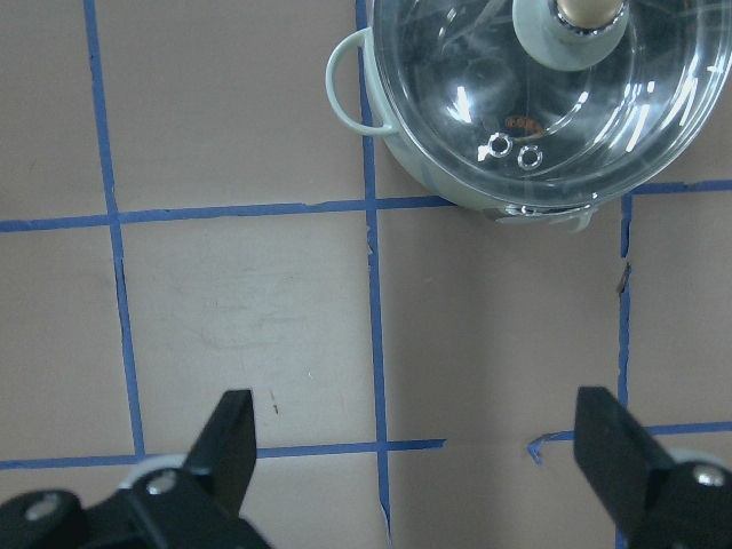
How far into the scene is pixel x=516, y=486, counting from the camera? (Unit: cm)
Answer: 53
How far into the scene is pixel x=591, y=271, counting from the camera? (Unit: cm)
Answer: 50
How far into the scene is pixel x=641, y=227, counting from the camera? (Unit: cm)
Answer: 50
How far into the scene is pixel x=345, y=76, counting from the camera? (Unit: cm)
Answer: 48
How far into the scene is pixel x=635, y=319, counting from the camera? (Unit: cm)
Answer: 51
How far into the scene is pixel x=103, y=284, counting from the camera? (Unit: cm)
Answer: 50
